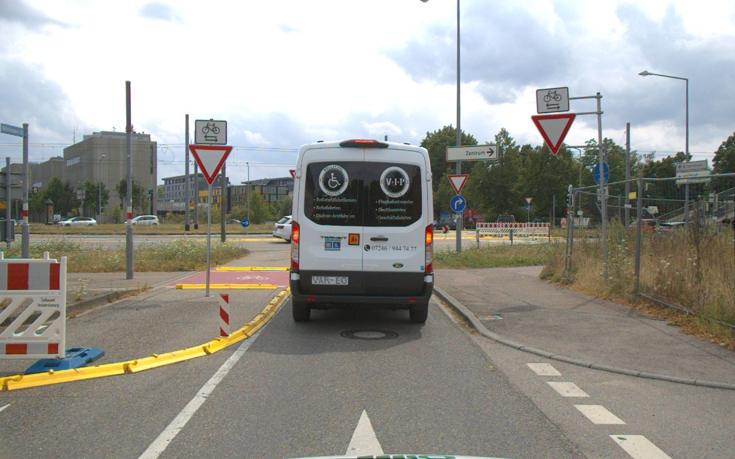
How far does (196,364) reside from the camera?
6.50 m

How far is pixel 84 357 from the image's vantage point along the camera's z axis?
6297 millimetres

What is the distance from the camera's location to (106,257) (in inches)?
808

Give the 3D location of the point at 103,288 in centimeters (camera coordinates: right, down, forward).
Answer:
(-534, 118, 1222)

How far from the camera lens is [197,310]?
10006 mm

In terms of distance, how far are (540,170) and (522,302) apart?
7051 centimetres

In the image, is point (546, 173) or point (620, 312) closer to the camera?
point (620, 312)

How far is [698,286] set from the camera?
8.46 meters

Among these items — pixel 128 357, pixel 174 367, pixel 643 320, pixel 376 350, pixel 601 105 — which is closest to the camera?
pixel 174 367

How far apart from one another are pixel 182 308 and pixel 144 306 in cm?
76

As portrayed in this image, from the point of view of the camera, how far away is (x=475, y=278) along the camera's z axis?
51.1 feet

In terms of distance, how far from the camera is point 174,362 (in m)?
6.46

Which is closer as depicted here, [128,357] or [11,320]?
[128,357]

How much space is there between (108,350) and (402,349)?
10.7ft

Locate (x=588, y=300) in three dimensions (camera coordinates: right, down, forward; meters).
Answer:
(3.62, 1.20, 10.41)

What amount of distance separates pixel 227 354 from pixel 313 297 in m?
1.41

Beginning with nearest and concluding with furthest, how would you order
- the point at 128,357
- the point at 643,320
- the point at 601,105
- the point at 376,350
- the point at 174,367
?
the point at 174,367, the point at 128,357, the point at 376,350, the point at 643,320, the point at 601,105

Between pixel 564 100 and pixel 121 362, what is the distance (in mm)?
8862

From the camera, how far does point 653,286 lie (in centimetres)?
975

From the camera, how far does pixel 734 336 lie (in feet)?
23.4

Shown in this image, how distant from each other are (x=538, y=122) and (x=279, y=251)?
17.7m

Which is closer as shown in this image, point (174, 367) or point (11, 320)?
point (174, 367)

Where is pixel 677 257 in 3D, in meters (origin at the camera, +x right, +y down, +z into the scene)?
(4.48, 0.44, 9.10)
